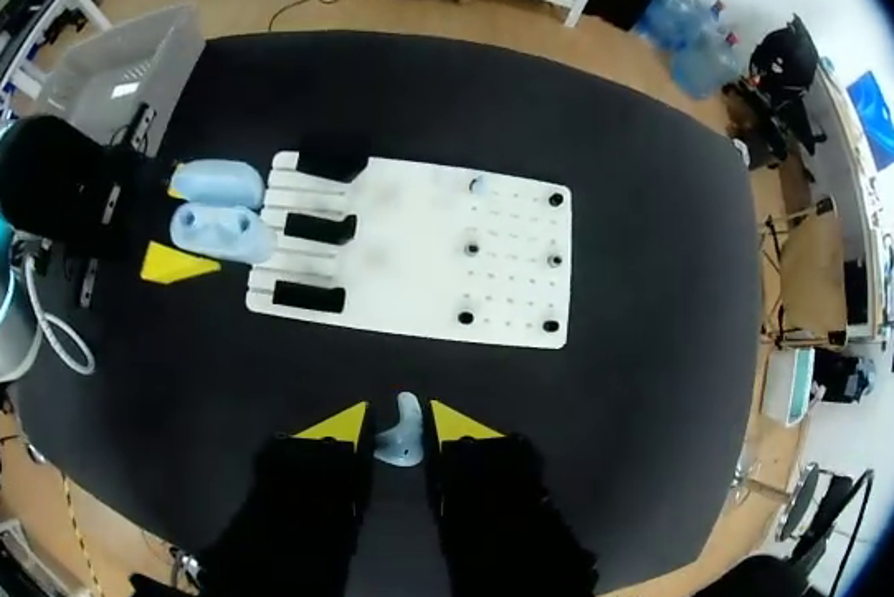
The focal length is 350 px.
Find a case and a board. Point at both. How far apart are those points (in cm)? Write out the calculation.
Case: pixel (225, 217), depth ≈ 14.0 cm
Board: pixel (514, 248), depth ≈ 30.8 cm
Gap across the image ≈ 17.7 cm
Depth gap = 30.8 - 14.0 = 16.8 cm
Total distance = √(gap across the image² + depth gap²) = √(17.7² + 16.8²) = 24.4 cm
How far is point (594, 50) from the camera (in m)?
1.209
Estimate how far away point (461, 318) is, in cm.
29.2
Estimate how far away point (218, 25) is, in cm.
120.9
